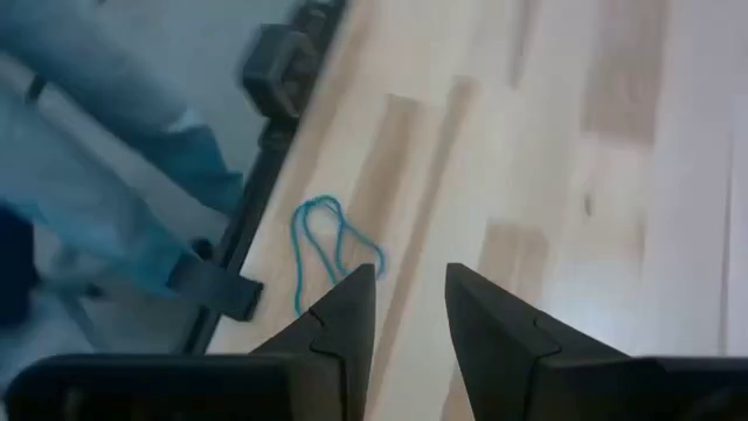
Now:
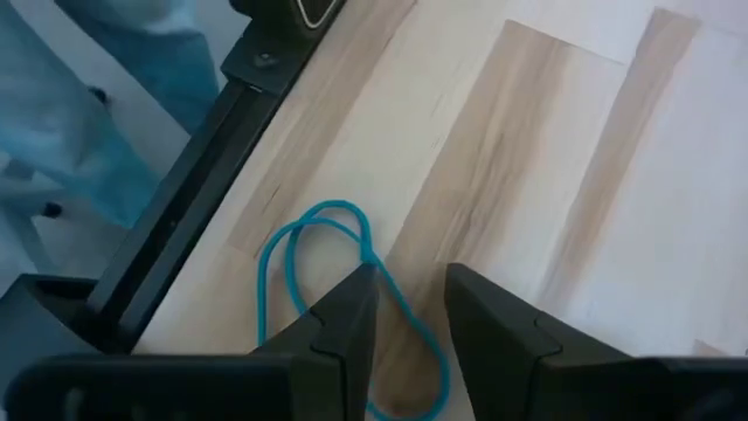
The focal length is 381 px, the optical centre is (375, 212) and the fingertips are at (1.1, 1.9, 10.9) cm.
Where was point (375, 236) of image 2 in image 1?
[342, 209]
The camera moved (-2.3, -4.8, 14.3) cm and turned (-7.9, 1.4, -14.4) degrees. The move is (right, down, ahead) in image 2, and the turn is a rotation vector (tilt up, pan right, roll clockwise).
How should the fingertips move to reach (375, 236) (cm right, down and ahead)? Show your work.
Match in image 1: (342, 209)
Lens distortion: small
Corrected for the turn = (342, 209) rotated by (7.9, -1.4, 14.4) degrees = (341, 147)
Shift in y = 147 - 236 = -89 px
Pixels from centre = 147 - 212 = -65 px
Depth = (focal length * move down - pixels from centre * move ahead) / shift = (381 * (-4.8) - (-65) * 14.3) / (-89) = (-1828.8 - (-929.5)) / (-89) = -899.3 / (-89) = 10.1 cm
Right of the camera = (x - centre x) * depth / focal length = (375 - 375) * 10.1 / 381 = 0.0 cm
Down from the camera = (y - centre y) * depth / focal length = (236 - 212) * 10.1 / 381 = 0.6 cm
From the fingertips = (right, down, depth) - fingertips = (0.0, 0.6, 10.1) - (1.1, 1.9, 10.9) = (-1.1, -1.3, -0.8) cm
Is that point where the fingertips would close? maybe
